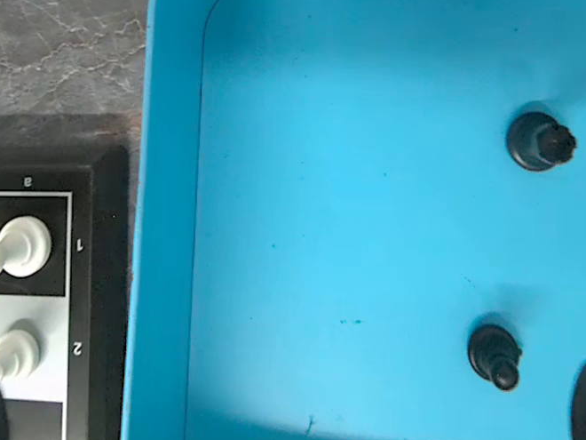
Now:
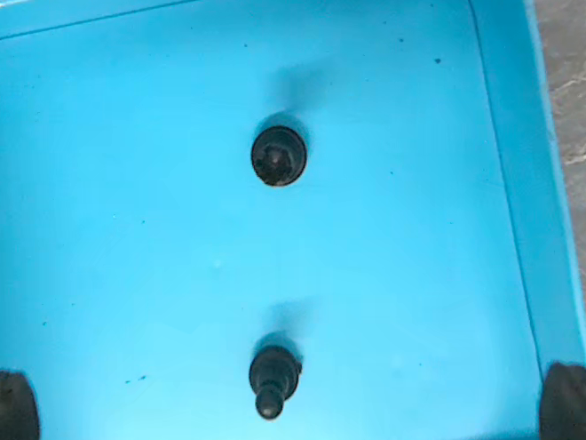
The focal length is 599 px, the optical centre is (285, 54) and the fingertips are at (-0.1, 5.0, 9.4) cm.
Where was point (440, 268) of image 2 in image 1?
out of view
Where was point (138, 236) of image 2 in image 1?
[379, 186]
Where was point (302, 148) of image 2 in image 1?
[571, 140]
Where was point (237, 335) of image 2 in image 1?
[458, 305]
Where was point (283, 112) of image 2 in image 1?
[544, 100]
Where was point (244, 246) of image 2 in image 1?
[481, 222]
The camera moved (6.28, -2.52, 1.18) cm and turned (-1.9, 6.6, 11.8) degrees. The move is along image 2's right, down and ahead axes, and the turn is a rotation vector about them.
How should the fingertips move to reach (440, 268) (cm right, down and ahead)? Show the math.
Same point in image 1: out of view, so can't triangulate
Estimated depth ≈ 18.8 cm
Right of the camera ≈ 4.9 cm
Down from the camera ≈ 6.3 cm
From the fingertips = (right, down, depth) − fingertips = (4.9, 6.3, 18.8) − (-0.1, 5.0, 9.4) = (5.0, 1.3, 9.4) cm
Between the fingers? no
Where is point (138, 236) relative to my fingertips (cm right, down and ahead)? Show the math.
Same point in image 1: (379, 186)
Lens distortion: small
Corrected for the turn = (379, 186) rotated by (1.9, -6.6, -11.8) degrees = (332, 149)
Shift in x = 332 − 138 = 194 px
Pixels from centre = 332 − 285 = 47 px
Depth = (focal length × move right − pixels from centre × move ahead) / shift = (599 × 6.28 − 47 × 1.18) / 194 = (3761.72 − 55.46) / 194 = 3706.26 / 194 = 19.1 cm
Right of the camera ≈ -4.7 cm
Down from the camera ≈ 5.4 cm
From the fingertips = (right, down, depth) − fingertips = (-4.7, 5.4, 19.1) − (-0.1, 5.0, 9.4) = (-4.6, 0.4, 9.7) cm
Between the fingers? no
